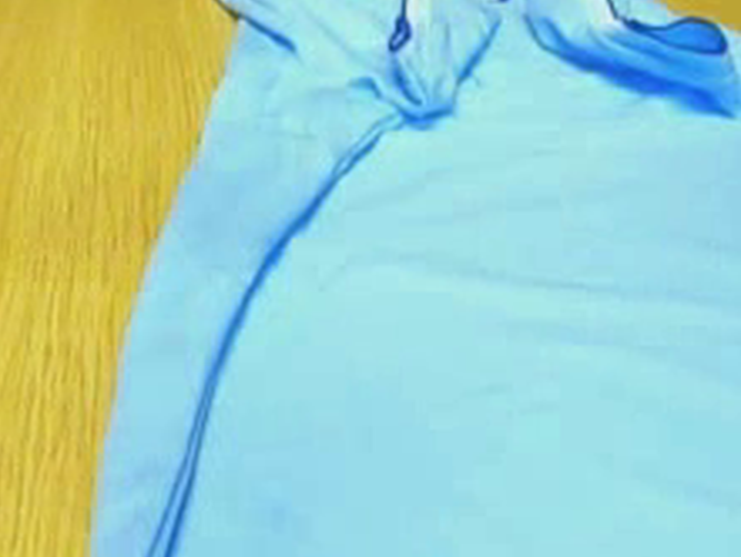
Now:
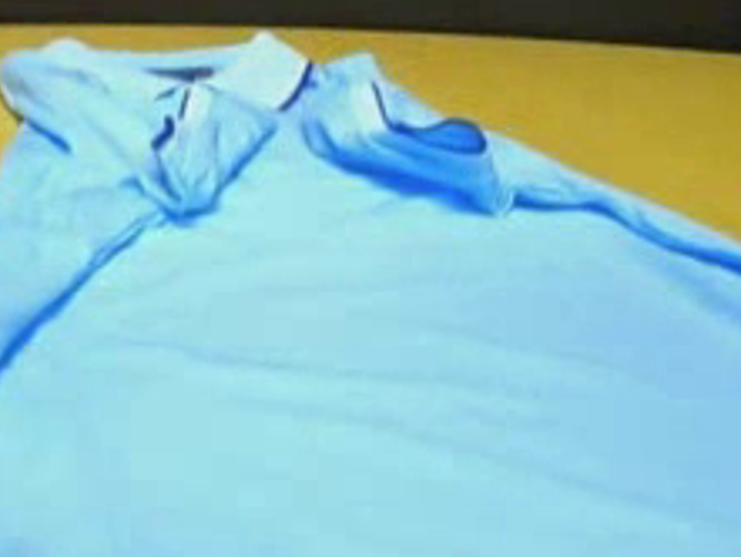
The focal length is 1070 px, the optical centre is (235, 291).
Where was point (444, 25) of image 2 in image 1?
out of view
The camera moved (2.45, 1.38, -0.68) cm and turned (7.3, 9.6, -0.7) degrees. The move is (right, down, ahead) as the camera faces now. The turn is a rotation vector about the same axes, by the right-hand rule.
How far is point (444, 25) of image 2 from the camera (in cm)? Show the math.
Same point in image 1: out of view, so can't triangulate
Estimated depth ≈ 79.2 cm
